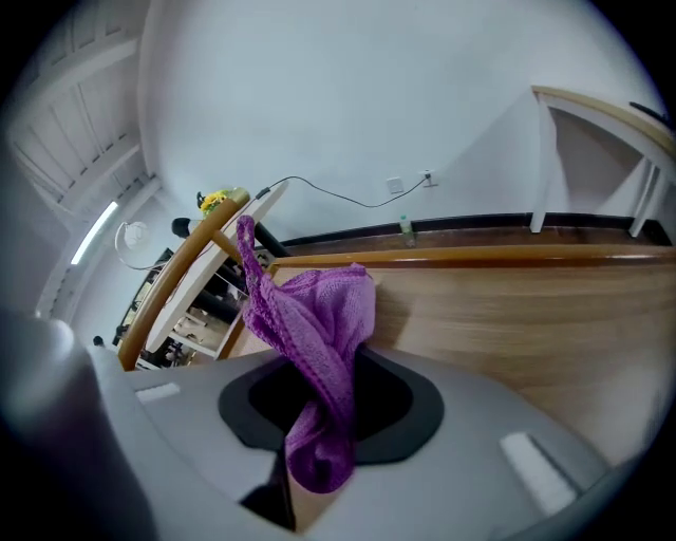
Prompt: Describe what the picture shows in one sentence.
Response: A wrist-camera view shows a gripper with a purple cloth above a light wooden surface in a white-walled room.

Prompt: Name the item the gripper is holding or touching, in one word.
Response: Cloth

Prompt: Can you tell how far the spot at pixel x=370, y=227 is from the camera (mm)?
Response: ~1120mm.

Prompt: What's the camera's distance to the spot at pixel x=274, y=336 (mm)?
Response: ~75mm.

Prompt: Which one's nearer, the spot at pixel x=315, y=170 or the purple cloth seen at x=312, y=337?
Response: The purple cloth seen at x=312, y=337.

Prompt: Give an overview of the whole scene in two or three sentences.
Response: A grey gripper with a purple cloth between its jaws is seen over a light wood-grain surface with a brown edge. Behind it are a plain white wall with a cord plugged into an outlet, a green-tinted bottle near the floor and part of a table on the right. On the left are yellow flowers, a tilted-looking table and a bright ceiling light.

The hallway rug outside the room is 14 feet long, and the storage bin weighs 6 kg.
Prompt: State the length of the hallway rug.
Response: 14 feet

